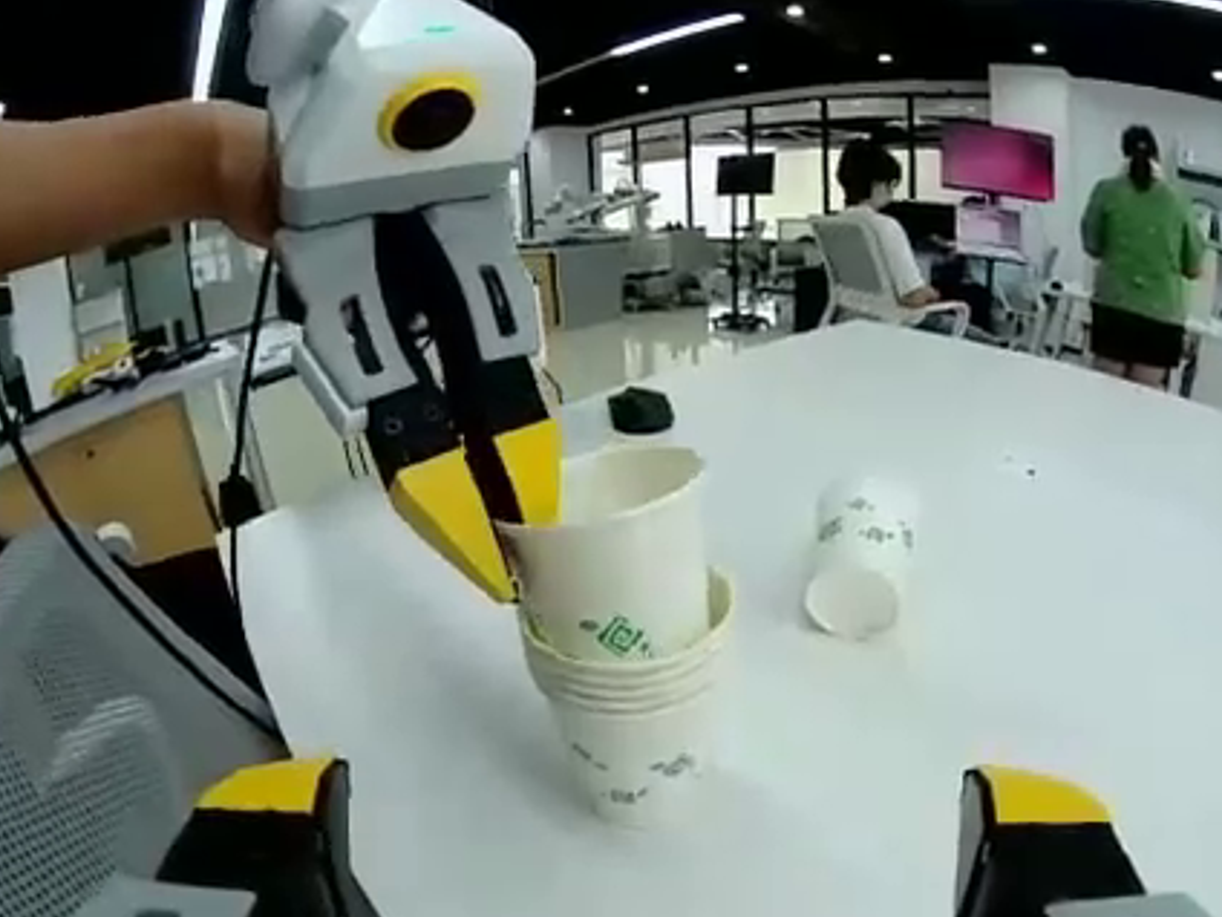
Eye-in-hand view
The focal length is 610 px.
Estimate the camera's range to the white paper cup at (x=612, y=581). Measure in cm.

16.7 centimetres

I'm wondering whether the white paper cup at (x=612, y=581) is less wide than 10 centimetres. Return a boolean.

true

